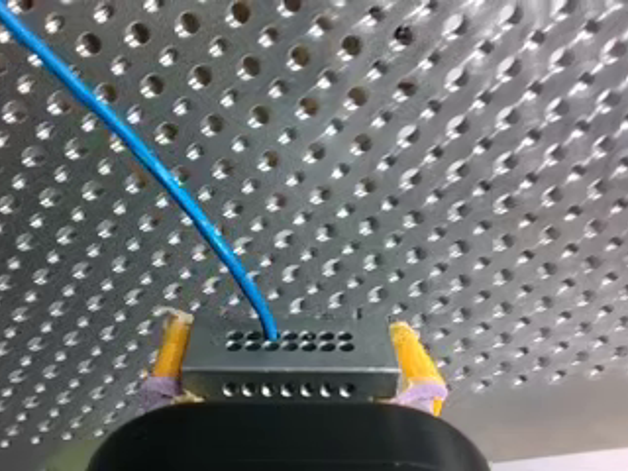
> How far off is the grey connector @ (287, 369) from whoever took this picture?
roughly 4.6 in
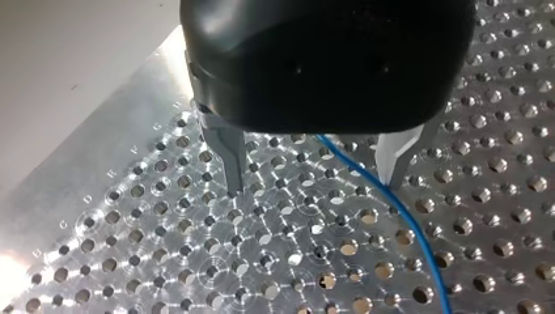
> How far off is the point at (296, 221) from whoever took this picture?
roughly 8.4 in
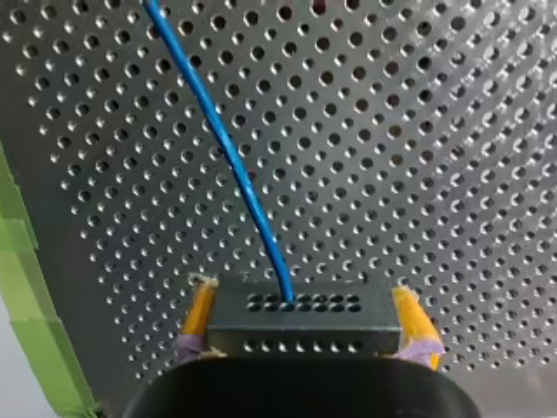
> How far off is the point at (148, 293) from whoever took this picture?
roughly 16.3 in
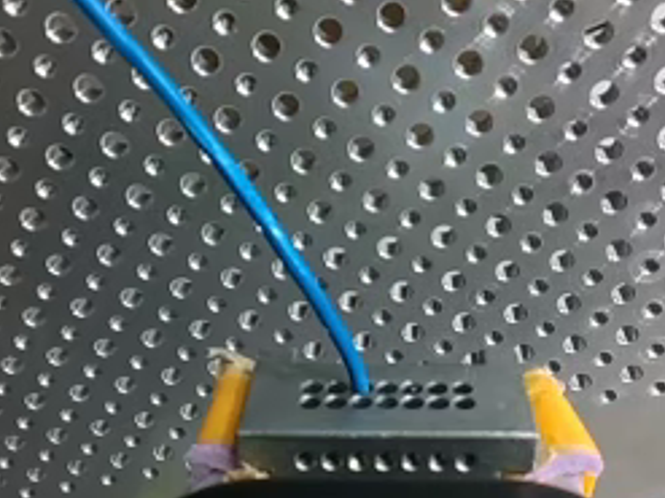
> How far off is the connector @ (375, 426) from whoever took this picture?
roughly 4.4 in
